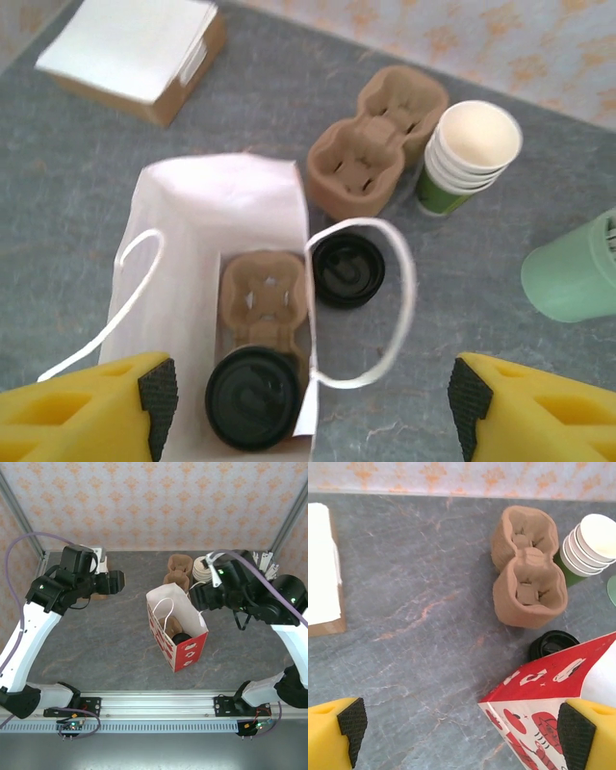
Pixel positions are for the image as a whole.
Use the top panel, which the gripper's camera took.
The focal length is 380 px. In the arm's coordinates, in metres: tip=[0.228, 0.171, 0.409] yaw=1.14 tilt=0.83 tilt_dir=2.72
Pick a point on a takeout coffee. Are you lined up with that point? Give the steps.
Takeout coffee: at (252, 396)
Going straight down, the gripper lands at: (315, 375)
Error right in the image ~ -0.056 m
Error up in the image ~ -0.017 m
Image right, in the arm's axes = (cos(yaw), sin(yaw)) = (cos(1.14), sin(1.14)) = (0.418, 0.909)
Image up, in the arm's axes = (-sin(yaw), cos(yaw)) = (-0.909, 0.418)
Move = error right * image right + error up * image up = -0.056 * (0.418, 0.909) + (-0.017) * (-0.909, 0.418) = (-0.008, -0.058) m
Target = tip + move = (0.228, 0.171) + (-0.008, -0.058) = (0.220, 0.113) m
Distance to move = sqrt((-0.008)**2 + (-0.058)**2) = 0.059 m
Lined up (within 0.02 m)? 0.059 >= 0.02, so no
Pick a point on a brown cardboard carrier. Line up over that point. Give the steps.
Brown cardboard carrier: at (262, 290)
Going straight down, the gripper lands at: (315, 375)
Error right in the image ~ -0.069 m
Error up in the image ~ 0.108 m
Image right, in the arm's axes = (cos(yaw), sin(yaw)) = (cos(1.14), sin(1.14)) = (0.418, 0.909)
Image up, in the arm's axes = (-sin(yaw), cos(yaw)) = (-0.909, 0.418)
Move = error right * image right + error up * image up = -0.069 * (0.418, 0.909) + 0.108 * (-0.909, 0.418) = (-0.127, -0.018) m
Target = tip + move = (0.228, 0.171) + (-0.127, -0.018) = (0.101, 0.153) m
Distance to move = sqrt((-0.127)**2 + (-0.018)**2) = 0.128 m
Lined up before moving (within 0.02 m)? 0.128 >= 0.02, so no
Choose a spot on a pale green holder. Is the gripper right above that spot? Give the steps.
Pale green holder: at (573, 271)
Going straight down, the gripper lands at: (315, 375)
Error right in the image ~ 0.285 m
Error up in the image ~ 0.107 m
Image right, in the arm's axes = (cos(yaw), sin(yaw)) = (cos(1.14), sin(1.14)) = (0.418, 0.909)
Image up, in the arm's axes = (-sin(yaw), cos(yaw)) = (-0.909, 0.418)
Move = error right * image right + error up * image up = 0.285 * (0.418, 0.909) + 0.107 * (-0.909, 0.418) = (0.022, 0.304) m
Target = tip + move = (0.228, 0.171) + (0.022, 0.304) = (0.250, 0.475) m
Distance to move = sqrt(0.022**2 + 0.304**2) = 0.305 m
Lined up (within 0.02 m)? 0.305 >= 0.02, so no
